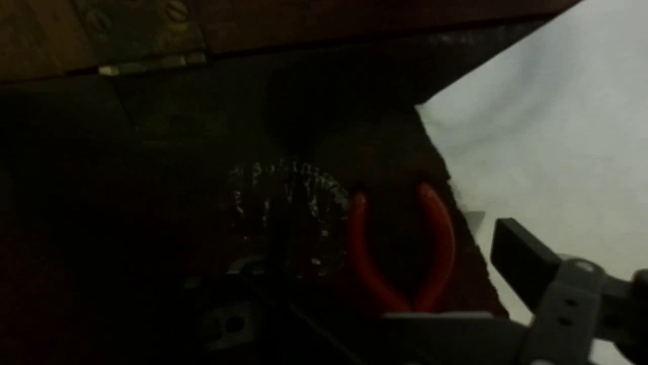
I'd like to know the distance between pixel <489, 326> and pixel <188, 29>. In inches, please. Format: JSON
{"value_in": 5.1}
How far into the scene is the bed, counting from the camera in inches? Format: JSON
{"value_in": null}
